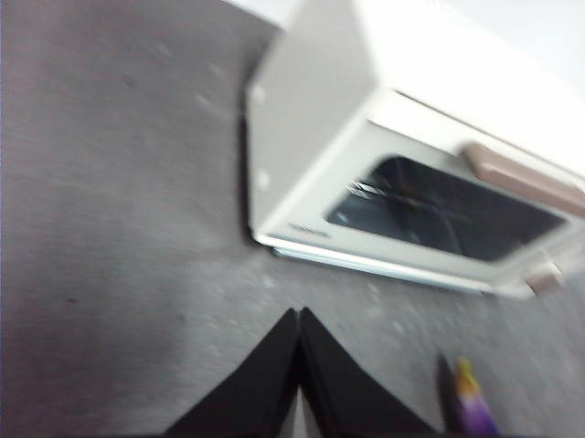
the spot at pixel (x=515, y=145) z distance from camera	0.28 m
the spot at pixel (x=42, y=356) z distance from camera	0.25 m
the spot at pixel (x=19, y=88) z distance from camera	0.35 m
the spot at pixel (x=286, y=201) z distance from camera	0.31 m
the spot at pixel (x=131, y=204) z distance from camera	0.34 m
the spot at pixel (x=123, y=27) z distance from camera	0.47 m
